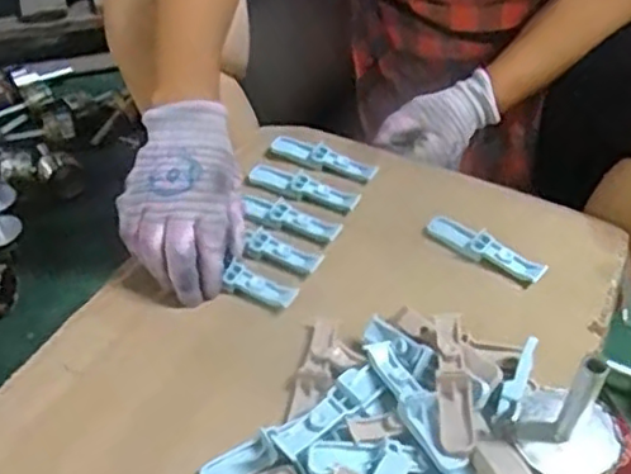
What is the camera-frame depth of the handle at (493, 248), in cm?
61.1
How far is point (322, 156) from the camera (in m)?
0.693
